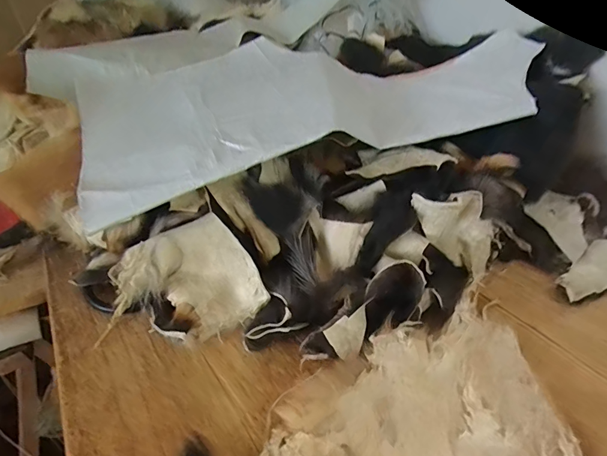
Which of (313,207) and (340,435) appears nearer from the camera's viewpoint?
(340,435)

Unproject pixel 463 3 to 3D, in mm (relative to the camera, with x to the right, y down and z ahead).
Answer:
(273, -384, 681)

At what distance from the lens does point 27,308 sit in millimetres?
501

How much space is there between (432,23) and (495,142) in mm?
335

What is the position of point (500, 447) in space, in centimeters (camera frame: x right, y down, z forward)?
(15.1, 16.9, 30.5)

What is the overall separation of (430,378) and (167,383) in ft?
0.783

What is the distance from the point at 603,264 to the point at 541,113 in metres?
0.198

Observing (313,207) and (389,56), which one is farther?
(389,56)

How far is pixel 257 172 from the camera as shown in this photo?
17.75 inches

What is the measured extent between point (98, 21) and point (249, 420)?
75.6cm

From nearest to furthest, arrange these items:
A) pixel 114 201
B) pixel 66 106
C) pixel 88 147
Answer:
pixel 114 201 < pixel 88 147 < pixel 66 106

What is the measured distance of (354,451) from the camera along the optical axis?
29.7cm

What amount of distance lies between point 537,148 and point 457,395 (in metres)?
0.328

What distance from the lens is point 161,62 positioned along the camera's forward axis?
0.599 meters

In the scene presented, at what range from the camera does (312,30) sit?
69.0cm

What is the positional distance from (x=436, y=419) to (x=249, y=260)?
230mm

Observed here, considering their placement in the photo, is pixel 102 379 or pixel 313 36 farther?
pixel 313 36

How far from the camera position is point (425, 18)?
2.357 feet

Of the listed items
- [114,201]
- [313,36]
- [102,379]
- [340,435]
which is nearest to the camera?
[340,435]

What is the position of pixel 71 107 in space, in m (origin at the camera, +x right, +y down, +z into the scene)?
(-0.329, -0.171, 0.565)

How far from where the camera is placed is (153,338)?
1.302ft

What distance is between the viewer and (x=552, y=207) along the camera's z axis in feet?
1.736

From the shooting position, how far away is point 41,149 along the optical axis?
0.571m
